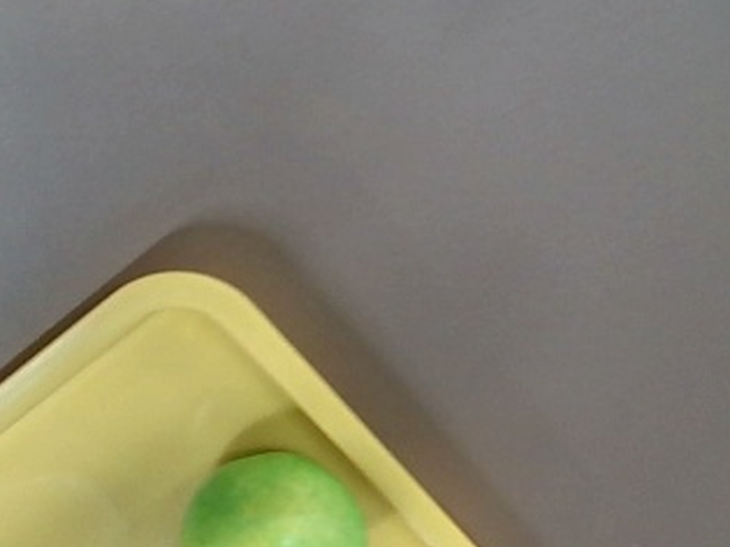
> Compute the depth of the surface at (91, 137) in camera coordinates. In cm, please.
Approximately 33.8 cm.
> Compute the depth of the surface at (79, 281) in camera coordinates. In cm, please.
Approximately 36.1 cm.
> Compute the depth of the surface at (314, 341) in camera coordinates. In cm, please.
Approximately 38.4 cm.
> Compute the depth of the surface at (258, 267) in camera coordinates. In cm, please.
Approximately 36.7 cm.
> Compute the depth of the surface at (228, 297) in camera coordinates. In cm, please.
Approximately 33.4 cm.
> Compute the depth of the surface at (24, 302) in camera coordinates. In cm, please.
Approximately 36.1 cm.
